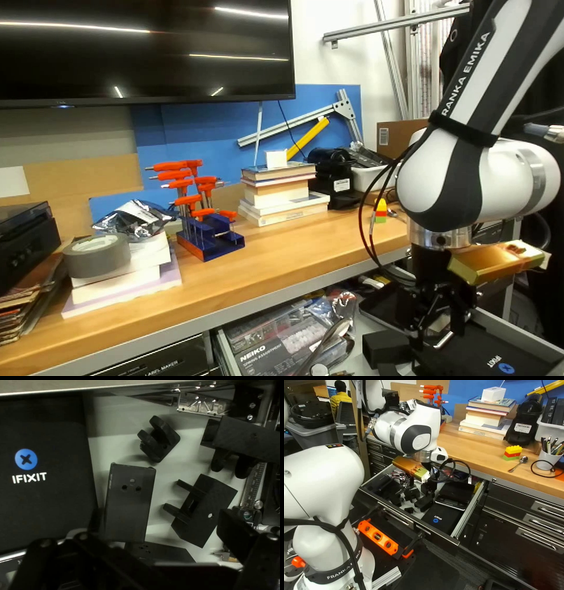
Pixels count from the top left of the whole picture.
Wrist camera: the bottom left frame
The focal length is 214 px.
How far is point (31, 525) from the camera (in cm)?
23.6
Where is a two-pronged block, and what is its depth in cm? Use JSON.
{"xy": [205, 511], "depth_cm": 23.6}
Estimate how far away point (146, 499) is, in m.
0.217
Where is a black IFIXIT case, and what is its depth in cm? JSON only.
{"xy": [24, 505], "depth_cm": 22.9}
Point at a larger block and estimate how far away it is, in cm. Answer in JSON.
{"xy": [251, 440], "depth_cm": 22.1}
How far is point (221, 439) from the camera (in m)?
0.219
